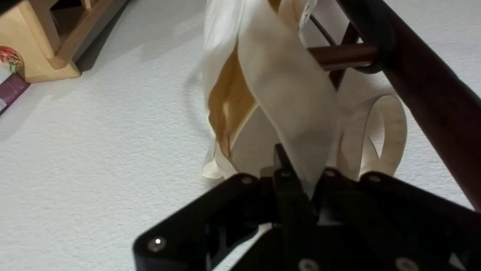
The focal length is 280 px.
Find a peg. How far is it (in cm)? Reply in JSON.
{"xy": [345, 56], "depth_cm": 21.5}
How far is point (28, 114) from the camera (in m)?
0.672
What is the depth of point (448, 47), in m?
0.623
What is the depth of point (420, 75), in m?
0.217
